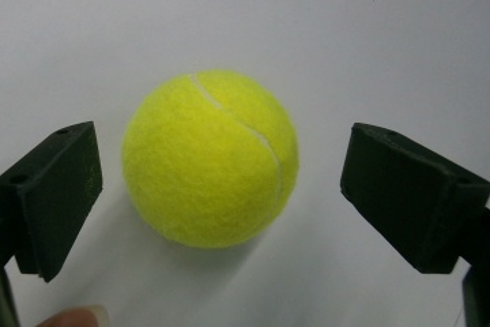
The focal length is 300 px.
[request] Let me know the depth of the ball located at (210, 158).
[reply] 8.5 cm.
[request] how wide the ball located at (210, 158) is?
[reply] 6.0 cm.
